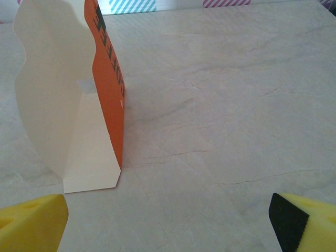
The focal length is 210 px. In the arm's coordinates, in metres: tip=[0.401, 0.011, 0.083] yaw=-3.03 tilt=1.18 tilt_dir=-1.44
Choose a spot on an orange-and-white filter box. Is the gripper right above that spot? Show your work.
Orange-and-white filter box: pixel (67, 104)
Going straight down, the gripper lands at: (174, 241)
Error right in the picture ≈ -0.106 m
Error up in the picture ≈ 0.123 m
Picture right, in the arm's axes = (cos(yaw), sin(yaw)) = (cos(-3.03), sin(-3.03)) = (-0.994, -0.111)
Picture up, in the arm's axes = (-sin(yaw), cos(yaw)) = (0.111, -0.994)
Move = error right × picture right + error up × picture up = -0.106 × (-0.994, -0.111) + 0.123 × (0.111, -0.994) = (0.119, -0.110) m
Target = tip + move = (0.401, 0.011) + (0.119, -0.110) = (0.520, -0.099) m
Distance to move = √(0.119² + (-0.110)²) = 0.162 m
Lined up (within 0.02 m)? 0.162 ≥ 0.02, so no
